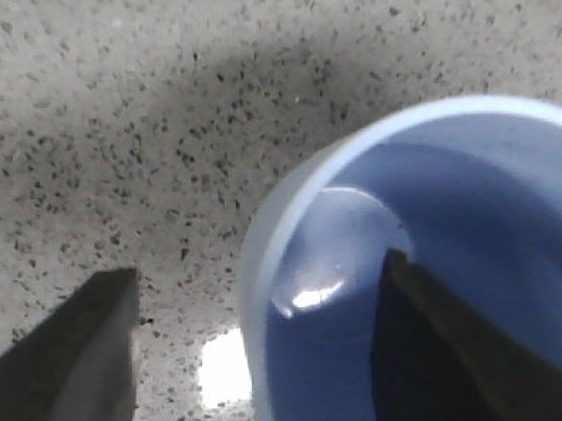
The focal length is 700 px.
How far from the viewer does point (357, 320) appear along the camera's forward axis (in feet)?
0.711

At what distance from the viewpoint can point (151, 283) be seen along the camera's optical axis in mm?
207

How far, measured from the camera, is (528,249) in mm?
159

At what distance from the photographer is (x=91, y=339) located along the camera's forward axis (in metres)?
0.092

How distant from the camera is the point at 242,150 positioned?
210 millimetres

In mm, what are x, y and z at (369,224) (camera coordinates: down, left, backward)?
(4, -27, -217)

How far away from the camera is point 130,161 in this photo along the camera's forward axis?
205 mm

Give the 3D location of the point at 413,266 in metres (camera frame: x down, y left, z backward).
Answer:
(0.009, -0.022, -0.119)

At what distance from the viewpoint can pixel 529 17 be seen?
0.734ft

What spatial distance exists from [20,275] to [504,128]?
5.58 inches

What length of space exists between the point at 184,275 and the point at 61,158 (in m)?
0.050

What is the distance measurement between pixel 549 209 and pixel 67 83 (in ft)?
0.444

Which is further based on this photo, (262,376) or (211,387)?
(211,387)

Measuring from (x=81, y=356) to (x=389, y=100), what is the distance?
0.496ft

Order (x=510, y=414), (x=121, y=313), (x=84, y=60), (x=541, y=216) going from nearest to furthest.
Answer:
(x=510, y=414), (x=121, y=313), (x=541, y=216), (x=84, y=60)

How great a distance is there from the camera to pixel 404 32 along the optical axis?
8.56 inches

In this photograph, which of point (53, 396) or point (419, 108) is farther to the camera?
point (419, 108)

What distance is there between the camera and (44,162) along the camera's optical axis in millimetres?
201

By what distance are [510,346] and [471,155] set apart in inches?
2.78

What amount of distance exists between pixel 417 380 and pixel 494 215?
75 mm

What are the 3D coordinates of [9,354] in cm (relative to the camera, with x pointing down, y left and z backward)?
(1.8, 3.4, -8.9)

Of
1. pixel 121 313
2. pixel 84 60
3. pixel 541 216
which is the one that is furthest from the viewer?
pixel 84 60
